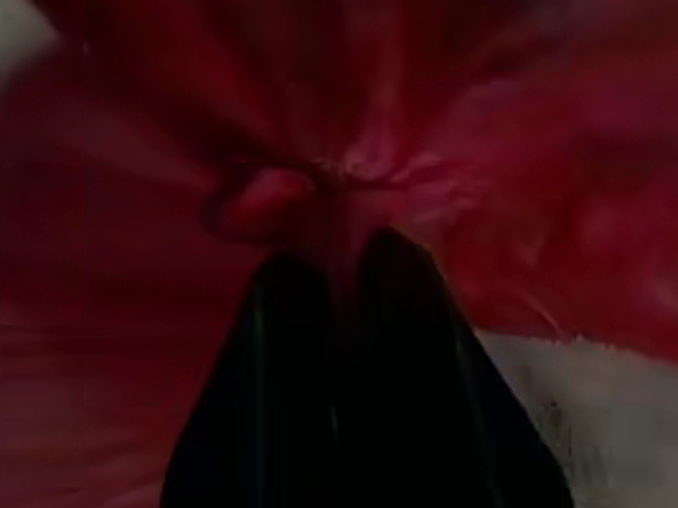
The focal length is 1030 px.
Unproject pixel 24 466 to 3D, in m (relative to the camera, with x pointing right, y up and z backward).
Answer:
(-0.041, -0.027, -0.135)

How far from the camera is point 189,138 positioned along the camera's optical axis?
11.9 cm

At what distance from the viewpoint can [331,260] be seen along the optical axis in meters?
0.106

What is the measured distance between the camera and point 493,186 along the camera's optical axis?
0.438ft

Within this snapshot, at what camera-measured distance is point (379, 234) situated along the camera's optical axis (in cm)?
10.6

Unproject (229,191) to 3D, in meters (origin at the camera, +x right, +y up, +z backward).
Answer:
(-0.013, 0.007, -0.117)

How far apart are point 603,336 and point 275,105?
5.9 centimetres

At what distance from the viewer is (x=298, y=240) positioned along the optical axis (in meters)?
0.110

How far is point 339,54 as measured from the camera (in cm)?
12.2

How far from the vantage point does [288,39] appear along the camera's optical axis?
12.0cm

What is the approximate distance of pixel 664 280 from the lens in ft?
0.504
